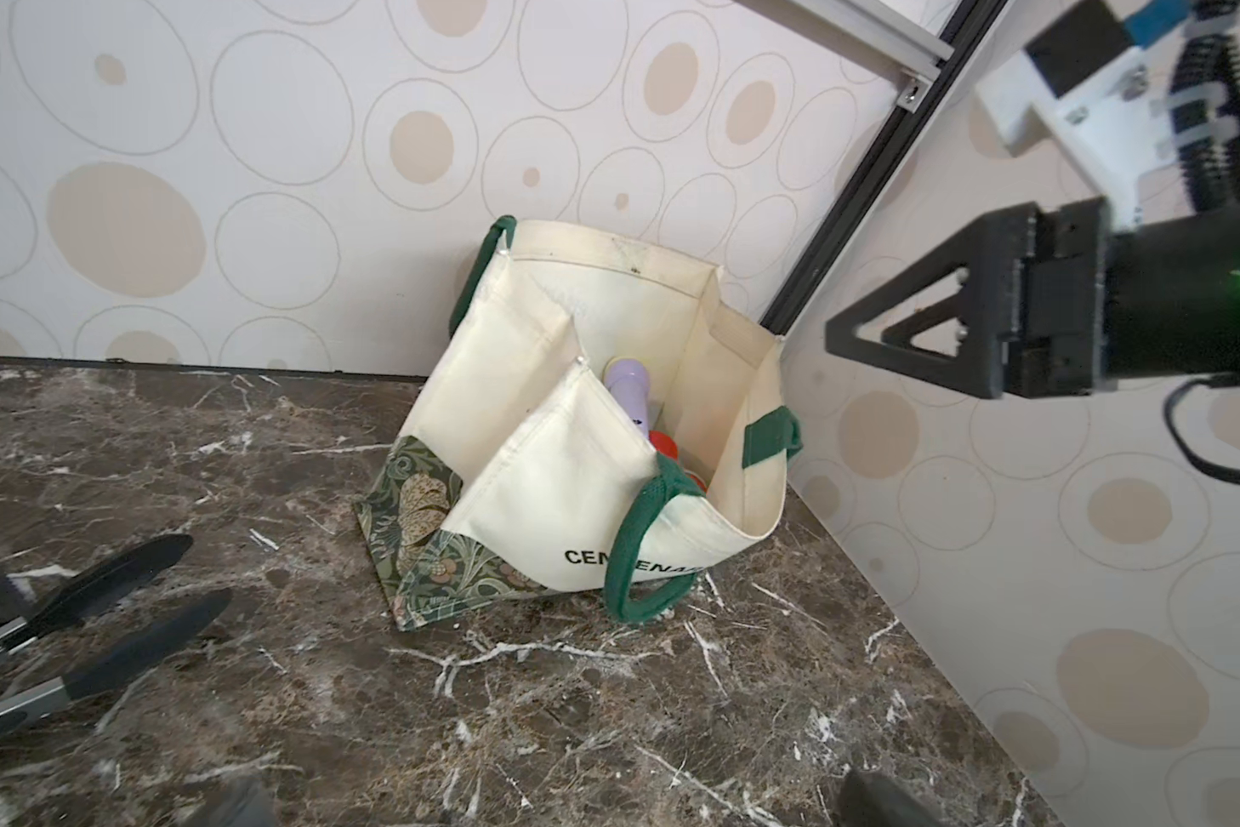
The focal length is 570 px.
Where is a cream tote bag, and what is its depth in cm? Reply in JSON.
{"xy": [524, 497], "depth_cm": 35.8}
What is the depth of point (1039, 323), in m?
0.217
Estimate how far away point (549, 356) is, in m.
0.357
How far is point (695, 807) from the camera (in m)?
0.411
